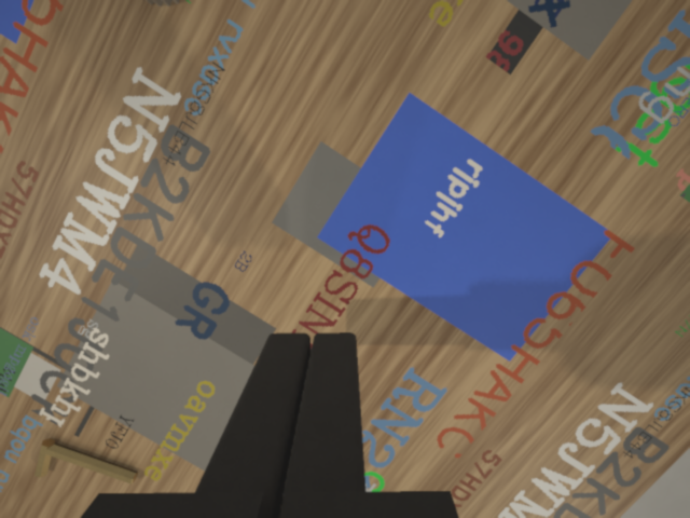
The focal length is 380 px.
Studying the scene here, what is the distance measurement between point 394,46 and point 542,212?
0.069 meters

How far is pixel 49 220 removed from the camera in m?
0.132

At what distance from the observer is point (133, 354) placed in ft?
0.462

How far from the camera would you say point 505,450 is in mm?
142

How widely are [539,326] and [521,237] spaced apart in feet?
0.104

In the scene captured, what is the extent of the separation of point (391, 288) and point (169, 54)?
102mm

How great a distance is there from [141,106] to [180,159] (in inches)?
0.78

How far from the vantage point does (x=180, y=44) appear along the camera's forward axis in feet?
0.388

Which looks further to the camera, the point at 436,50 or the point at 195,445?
the point at 195,445

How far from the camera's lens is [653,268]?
126 mm

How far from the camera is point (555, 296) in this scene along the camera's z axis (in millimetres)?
129

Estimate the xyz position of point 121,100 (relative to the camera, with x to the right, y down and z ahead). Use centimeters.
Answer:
(-7.1, -5.0, 12.3)

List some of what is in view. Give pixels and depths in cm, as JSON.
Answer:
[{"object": "hex key", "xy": [81, 461], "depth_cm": 14.7}]

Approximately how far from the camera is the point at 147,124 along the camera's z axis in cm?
12.4

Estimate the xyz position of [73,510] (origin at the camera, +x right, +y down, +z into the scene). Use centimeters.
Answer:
(-11.0, 10.3, 15.7)

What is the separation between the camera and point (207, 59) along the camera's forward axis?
0.390 ft

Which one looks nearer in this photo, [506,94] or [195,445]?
[506,94]
